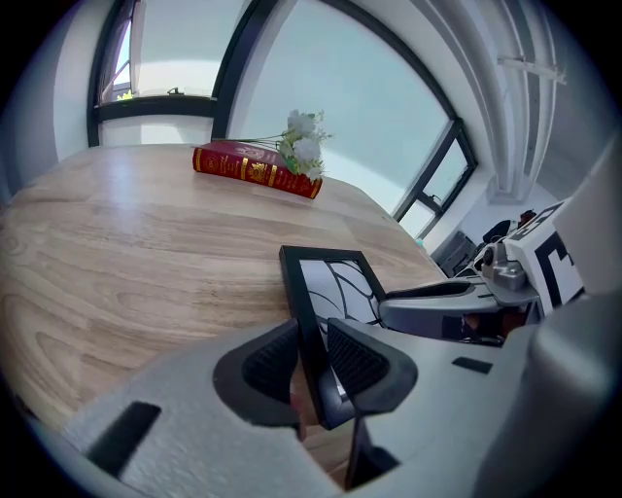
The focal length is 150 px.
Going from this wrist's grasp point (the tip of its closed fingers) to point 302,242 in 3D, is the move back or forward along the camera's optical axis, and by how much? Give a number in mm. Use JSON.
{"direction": "forward", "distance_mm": 85}

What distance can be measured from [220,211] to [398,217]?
5.359 ft

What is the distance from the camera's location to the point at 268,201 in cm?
24.2

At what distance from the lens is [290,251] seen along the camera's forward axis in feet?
0.47

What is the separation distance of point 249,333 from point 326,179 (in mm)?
572

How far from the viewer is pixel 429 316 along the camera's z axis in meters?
0.09

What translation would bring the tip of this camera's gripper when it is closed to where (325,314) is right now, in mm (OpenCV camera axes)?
(4, 5, 11)

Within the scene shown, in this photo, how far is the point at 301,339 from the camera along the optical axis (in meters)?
0.11

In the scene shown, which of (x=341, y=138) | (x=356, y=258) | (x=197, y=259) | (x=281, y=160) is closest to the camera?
(x=197, y=259)

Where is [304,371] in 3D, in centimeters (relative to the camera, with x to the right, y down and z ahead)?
(-0.5, 10.4, 10.1)

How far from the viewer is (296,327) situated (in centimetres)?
10.0

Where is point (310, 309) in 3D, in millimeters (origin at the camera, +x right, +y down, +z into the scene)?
(0, 52, 117)

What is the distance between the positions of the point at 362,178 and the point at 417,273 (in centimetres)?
105.1

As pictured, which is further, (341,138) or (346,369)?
(341,138)

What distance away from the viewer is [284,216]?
0.739 ft

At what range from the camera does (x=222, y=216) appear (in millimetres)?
171

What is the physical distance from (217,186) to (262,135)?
2.419 ft

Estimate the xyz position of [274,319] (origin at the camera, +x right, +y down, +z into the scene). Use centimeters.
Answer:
(-2.9, 5.8, 10.9)

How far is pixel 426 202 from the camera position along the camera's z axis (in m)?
1.40

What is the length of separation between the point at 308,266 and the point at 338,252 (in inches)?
1.67

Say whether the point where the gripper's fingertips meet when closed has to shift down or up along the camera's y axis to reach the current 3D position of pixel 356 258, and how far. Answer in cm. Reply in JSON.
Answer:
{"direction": "up", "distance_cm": 4.0}

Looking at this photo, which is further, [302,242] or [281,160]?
[281,160]

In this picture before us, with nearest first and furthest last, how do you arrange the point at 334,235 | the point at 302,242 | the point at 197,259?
the point at 197,259 → the point at 302,242 → the point at 334,235

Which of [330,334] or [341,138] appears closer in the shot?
[330,334]

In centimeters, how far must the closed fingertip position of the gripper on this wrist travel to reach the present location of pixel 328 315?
1.5

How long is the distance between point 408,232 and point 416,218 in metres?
0.24

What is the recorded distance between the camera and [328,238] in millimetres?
227
